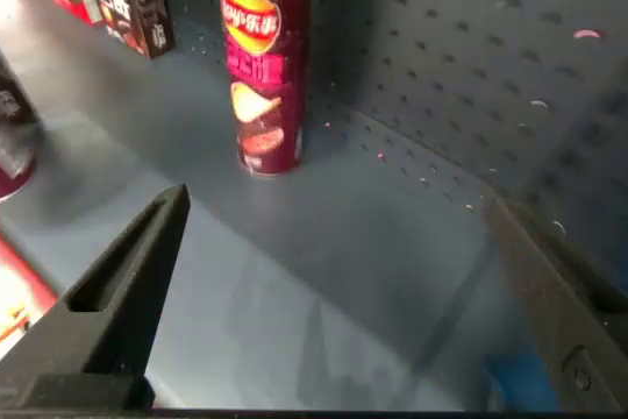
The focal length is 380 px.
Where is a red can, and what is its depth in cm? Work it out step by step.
Location: (264, 86)
Opposite edges: (229, 87), (305, 87)
Apparent size = 305 - 229 = 76 px
Real size ≈ 6.5 cm
Depth = focal length * real size / apparent size = 380 * 6.5 / 76 = 32.5 cm
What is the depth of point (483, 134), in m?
0.324
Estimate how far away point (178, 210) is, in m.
0.112
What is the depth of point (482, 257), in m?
0.373
